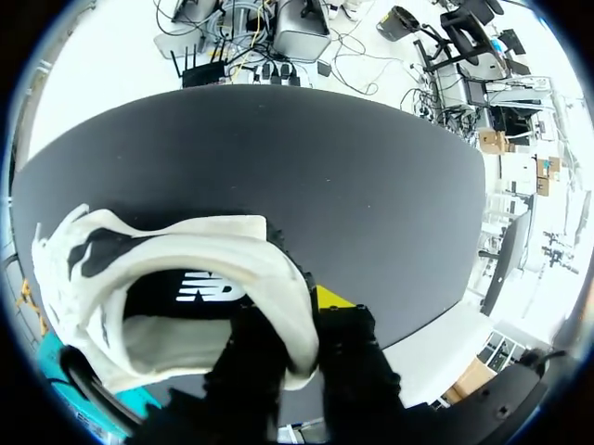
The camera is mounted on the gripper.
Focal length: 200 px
Which object, the surface at (367,63) or the surface at (276,227), has more distance to the camera? the surface at (367,63)
Looking at this photo, what's the depth of the surface at (174,180)? 15.4 cm
What's the as-the-crow-flies distance from the surface at (367,63) to the surface at (372,151)? 124.8 cm
